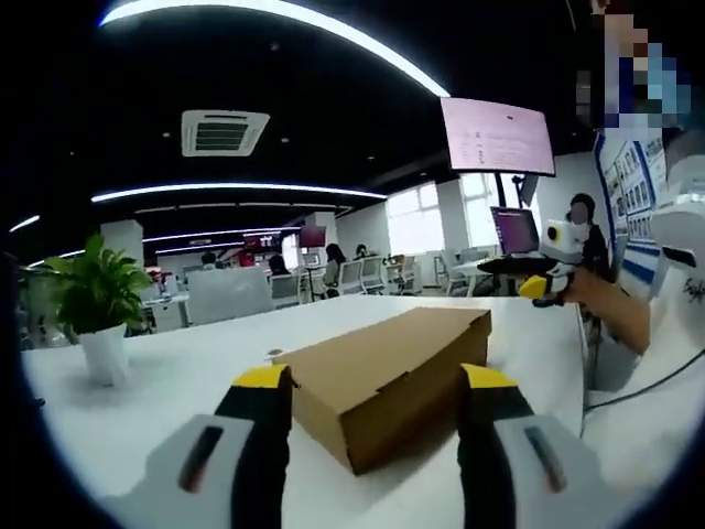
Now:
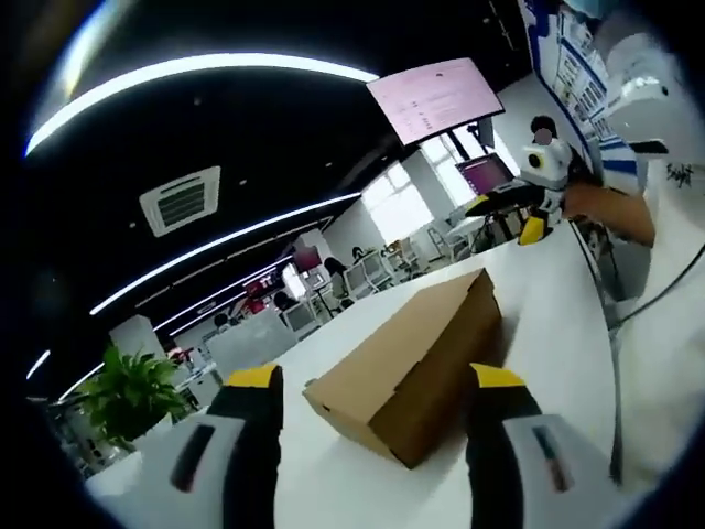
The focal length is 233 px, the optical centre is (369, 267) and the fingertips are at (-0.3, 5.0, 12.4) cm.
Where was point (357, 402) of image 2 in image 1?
[335, 389]
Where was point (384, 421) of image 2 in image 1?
[356, 419]
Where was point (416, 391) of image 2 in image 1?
[395, 401]
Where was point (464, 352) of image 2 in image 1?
[446, 380]
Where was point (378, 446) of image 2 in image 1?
[333, 443]
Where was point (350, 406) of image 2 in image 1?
[326, 390]
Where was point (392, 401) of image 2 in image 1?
[372, 401]
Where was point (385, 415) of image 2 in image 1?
[359, 413]
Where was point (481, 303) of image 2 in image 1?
[475, 342]
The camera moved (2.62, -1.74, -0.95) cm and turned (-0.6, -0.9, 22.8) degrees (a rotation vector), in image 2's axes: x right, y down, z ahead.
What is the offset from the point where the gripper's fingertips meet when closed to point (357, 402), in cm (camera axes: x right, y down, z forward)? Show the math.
Same point in image 1: (335, 389)
Lens distortion: too large to triangulate
Estimated depth ≈ 19.4 cm
Right of the camera ≈ -1.1 cm
Down from the camera ≈ 12.8 cm
From the fingertips = (right, down, depth) − fingertips = (-1.1, 12.8, 19.4) − (-0.3, 5.0, 12.4) = (-0.8, 7.8, 7.0) cm
If I closed now, would that point be between the fingertips? no
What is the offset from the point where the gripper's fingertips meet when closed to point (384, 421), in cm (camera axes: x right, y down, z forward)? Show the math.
Same point in image 1: (356, 419)
Lens distortion: too large to triangulate
Estimated depth ≈ 16.7 cm
Right of the camera ≈ 1.3 cm
Down from the camera ≈ 13.1 cm
From the fingertips = (right, down, depth) − fingertips = (1.3, 13.1, 16.7) − (-0.3, 5.0, 12.4) = (1.6, 8.1, 4.3) cm
If I closed now, would that point be between the fingertips? no
